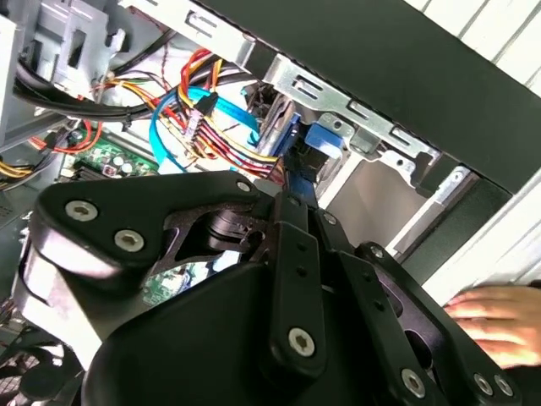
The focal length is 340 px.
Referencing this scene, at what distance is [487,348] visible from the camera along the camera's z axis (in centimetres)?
35.3

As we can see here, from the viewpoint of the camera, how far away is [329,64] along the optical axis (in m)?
0.125

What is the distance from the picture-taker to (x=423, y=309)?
0.101 metres

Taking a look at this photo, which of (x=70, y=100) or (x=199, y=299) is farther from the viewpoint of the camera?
(x=70, y=100)

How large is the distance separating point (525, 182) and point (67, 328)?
0.173 metres

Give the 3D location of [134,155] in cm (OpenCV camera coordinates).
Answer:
(-12.6, -4.3, 31.3)

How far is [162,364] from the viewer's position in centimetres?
5.6

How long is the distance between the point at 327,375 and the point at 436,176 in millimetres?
112

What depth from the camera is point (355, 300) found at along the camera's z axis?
0.085 meters

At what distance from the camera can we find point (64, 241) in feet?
0.212

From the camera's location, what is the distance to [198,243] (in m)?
0.107

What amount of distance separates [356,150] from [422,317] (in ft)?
0.274

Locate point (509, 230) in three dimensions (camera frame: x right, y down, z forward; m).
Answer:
(0.257, 0.031, 0.355)

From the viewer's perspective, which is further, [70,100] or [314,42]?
[70,100]

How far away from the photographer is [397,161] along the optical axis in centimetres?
15.7

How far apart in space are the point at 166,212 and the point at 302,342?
45 millimetres

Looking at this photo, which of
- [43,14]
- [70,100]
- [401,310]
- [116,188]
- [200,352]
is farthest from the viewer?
[43,14]

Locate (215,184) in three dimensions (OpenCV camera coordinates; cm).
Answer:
(-1.7, -0.5, 10.6)

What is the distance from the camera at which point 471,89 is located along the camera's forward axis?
0.127 m

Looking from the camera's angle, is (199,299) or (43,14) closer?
(199,299)

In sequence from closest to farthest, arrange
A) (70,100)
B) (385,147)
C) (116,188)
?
(116,188) < (385,147) < (70,100)

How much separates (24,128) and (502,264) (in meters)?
0.474

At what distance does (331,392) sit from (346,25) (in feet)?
0.377
